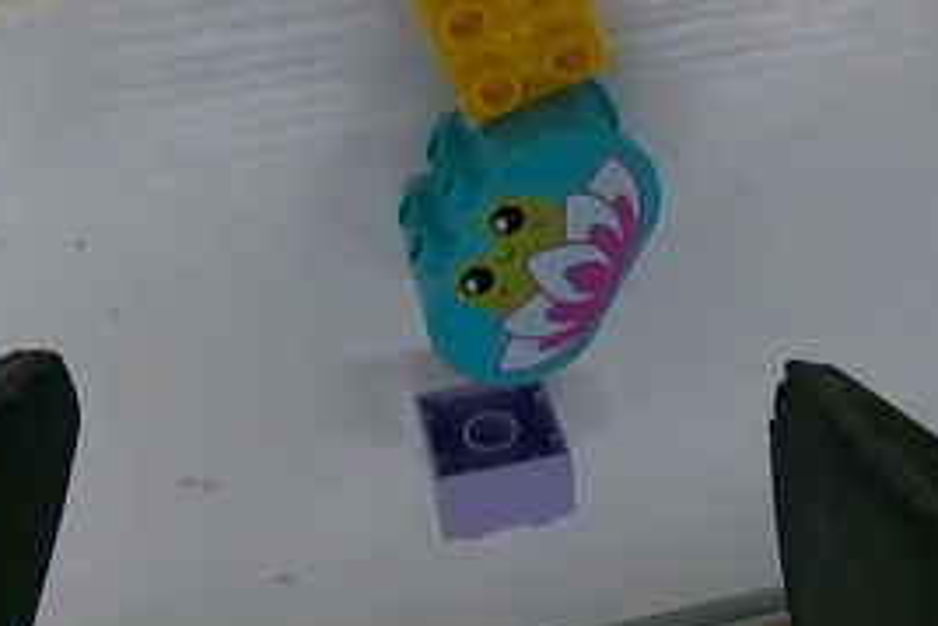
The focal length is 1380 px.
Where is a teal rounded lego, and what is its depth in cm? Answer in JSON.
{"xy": [530, 215], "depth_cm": 27.3}
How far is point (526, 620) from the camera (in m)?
0.381
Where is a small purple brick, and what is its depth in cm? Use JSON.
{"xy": [498, 449], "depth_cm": 31.5}
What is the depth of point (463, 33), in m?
0.263
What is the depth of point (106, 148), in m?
0.281
